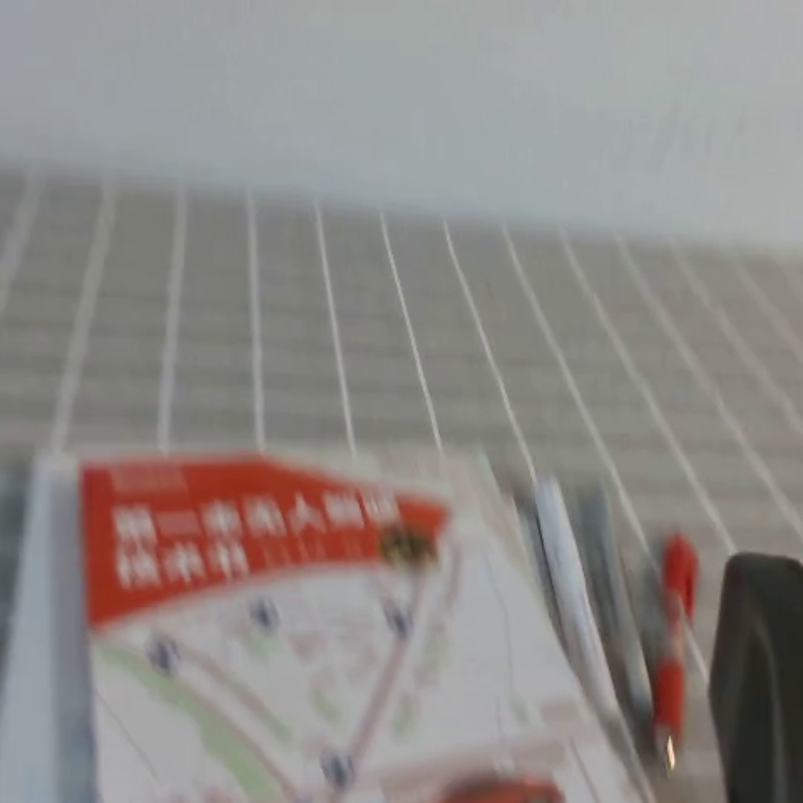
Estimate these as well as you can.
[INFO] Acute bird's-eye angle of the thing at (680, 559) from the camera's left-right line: 74°
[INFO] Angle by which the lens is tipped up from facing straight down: 55°
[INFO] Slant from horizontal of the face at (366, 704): 0°
